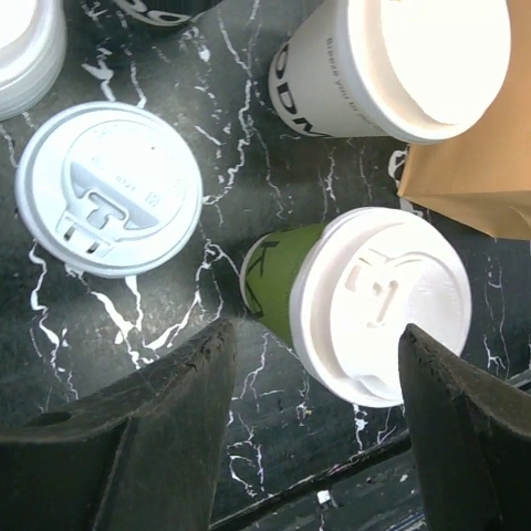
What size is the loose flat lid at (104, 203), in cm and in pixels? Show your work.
Physical span ≈ 8.6 cm
Opposite edges: (85, 271), (132, 106)
Span in the image = √((132 − 85)² + (271 − 106)²) = 172 px
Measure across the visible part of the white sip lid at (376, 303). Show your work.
Physical span ≈ 8.4 cm
Opposite edges: (304, 365), (448, 242)
Span in the image = √((448 − 304)² + (365 − 242)²) = 189 px
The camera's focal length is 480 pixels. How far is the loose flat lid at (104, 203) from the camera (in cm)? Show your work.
Depth = focal length × physical span / span in the image = 480 × 8.6 / 172 = 24.0 cm
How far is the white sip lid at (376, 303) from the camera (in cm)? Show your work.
Depth = focal length × physical span / span in the image = 480 × 8.4 / 189 = 21.3 cm
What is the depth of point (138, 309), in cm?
26.5
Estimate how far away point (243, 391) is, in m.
0.304
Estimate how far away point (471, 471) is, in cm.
7.6
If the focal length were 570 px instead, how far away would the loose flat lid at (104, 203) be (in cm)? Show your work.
Depth = focal length × physical span / span in the image = 570 × 8.6 / 172 = 28.5 cm
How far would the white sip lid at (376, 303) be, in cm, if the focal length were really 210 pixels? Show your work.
Depth = focal length × physical span / span in the image = 210 × 8.4 / 189 = 9.3 cm
